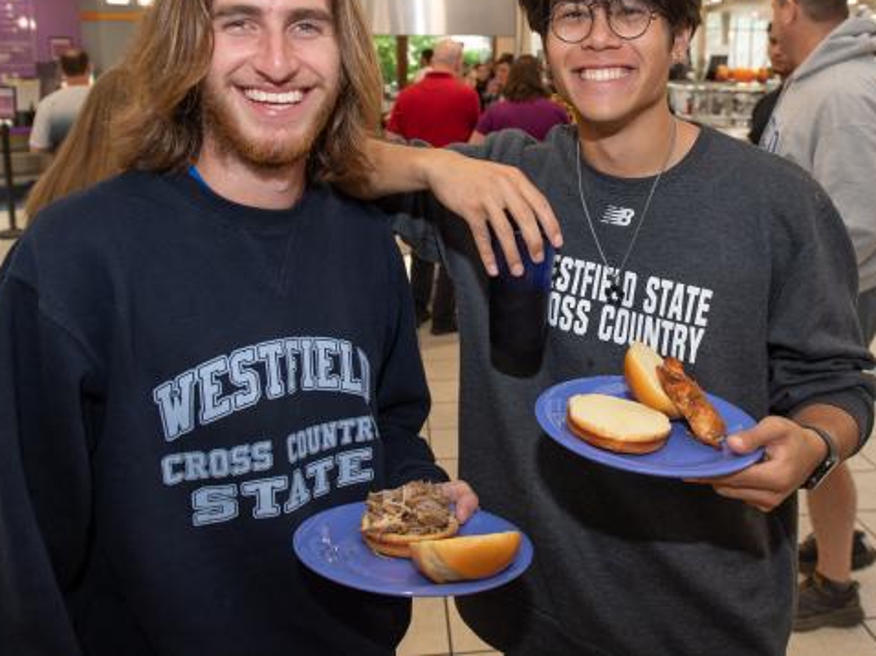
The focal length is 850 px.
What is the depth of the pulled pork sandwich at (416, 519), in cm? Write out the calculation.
Opposite edges: (360, 522), (459, 523)
True size ≈ 12.8 cm
Apparent size = √((459 − 360)² + (523 − 522)²) = 99 px
Depth = focal length × true size ÷ apparent size = 850 × 12.8 ÷ 99 = 109.9 cm
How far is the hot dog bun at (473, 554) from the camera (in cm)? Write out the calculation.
Opposite edges: (411, 557), (521, 547)
True size ≈ 12.9 cm
Apparent size = √((521 − 411)² + (557 − 547)²) = 110 px
Depth = focal length × true size ÷ apparent size = 850 × 12.9 ÷ 110 = 99.7 cm
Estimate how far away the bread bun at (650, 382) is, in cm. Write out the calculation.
Opposite edges: (632, 342), (679, 417)
True size ≈ 11.7 cm
Apparent size = √((679 − 632)² + (417 − 342)²) = 89 px
Depth = focal length × true size ÷ apparent size = 850 × 11.7 ÷ 89 = 111.7 cm
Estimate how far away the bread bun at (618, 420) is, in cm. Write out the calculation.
Opposite edges: (566, 413), (670, 435)
True size ≈ 13.3 cm
Apparent size = √((670 − 566)² + (435 − 413)²) = 106 px
Depth = focal length × true size ÷ apparent size = 850 × 13.3 ÷ 106 = 106.7 cm
